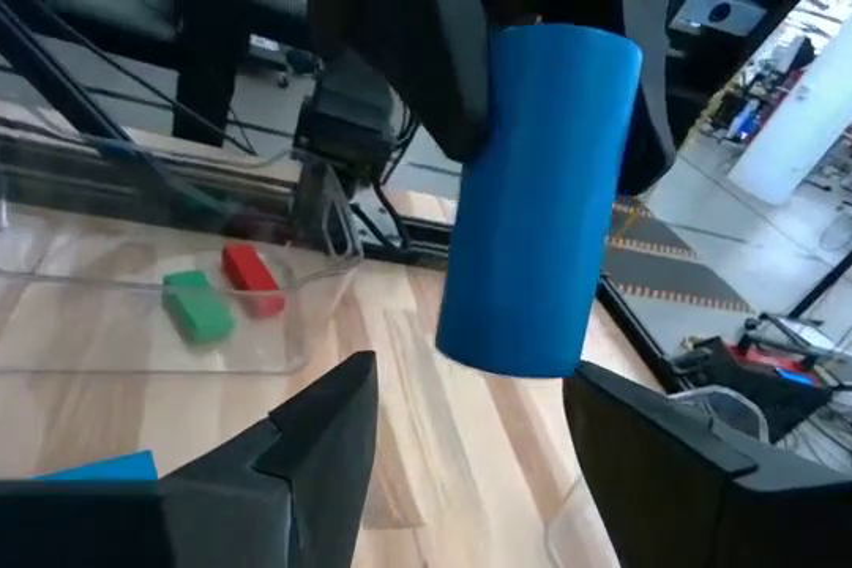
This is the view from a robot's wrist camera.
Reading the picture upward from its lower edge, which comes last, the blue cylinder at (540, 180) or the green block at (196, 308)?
the blue cylinder
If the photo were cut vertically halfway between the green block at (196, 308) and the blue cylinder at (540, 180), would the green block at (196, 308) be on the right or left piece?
left
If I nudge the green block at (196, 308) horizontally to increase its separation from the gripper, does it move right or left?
left
